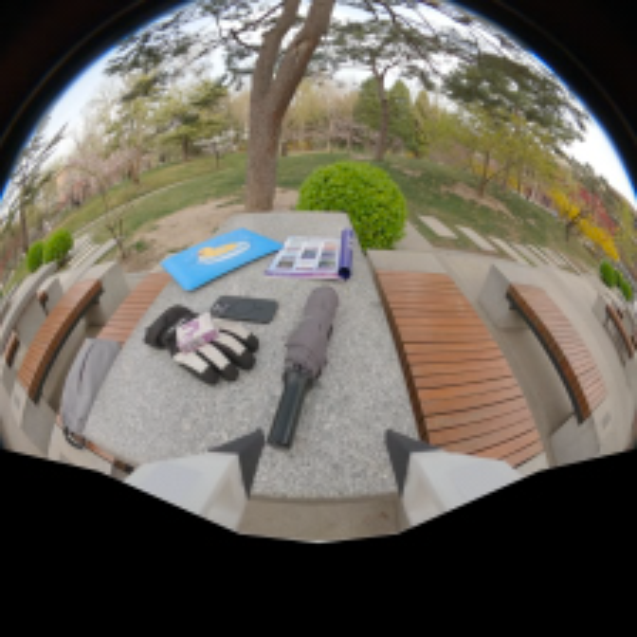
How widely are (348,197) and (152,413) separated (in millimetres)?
1930

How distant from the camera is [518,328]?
1.625 m

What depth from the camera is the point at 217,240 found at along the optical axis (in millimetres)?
777

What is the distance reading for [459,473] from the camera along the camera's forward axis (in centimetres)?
7.3

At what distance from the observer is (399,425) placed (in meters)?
0.329

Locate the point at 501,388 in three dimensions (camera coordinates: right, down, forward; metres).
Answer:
(0.719, 0.267, 0.750)

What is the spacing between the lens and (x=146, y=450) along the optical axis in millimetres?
262

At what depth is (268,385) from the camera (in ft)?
1.256

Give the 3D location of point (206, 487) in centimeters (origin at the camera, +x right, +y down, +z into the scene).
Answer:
(-4.2, 6.2, 6.9)

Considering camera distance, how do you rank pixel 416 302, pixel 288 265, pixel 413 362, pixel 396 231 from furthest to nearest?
pixel 396 231
pixel 416 302
pixel 413 362
pixel 288 265

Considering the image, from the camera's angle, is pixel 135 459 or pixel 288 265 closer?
pixel 135 459

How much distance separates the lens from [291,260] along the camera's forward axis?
709mm

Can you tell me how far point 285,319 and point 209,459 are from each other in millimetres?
426

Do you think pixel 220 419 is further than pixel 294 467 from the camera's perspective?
Yes

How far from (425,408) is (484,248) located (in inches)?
132.27

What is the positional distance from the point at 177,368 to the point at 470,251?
3563 millimetres

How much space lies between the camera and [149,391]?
1.141 ft

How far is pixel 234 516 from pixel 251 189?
125.09 inches

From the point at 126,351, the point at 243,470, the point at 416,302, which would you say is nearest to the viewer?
the point at 243,470

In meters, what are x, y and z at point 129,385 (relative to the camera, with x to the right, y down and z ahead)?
(-0.351, 0.121, 0.349)

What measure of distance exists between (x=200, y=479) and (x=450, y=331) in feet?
3.709

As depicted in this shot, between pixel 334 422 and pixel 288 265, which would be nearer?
pixel 334 422

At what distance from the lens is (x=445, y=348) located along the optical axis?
0.924m
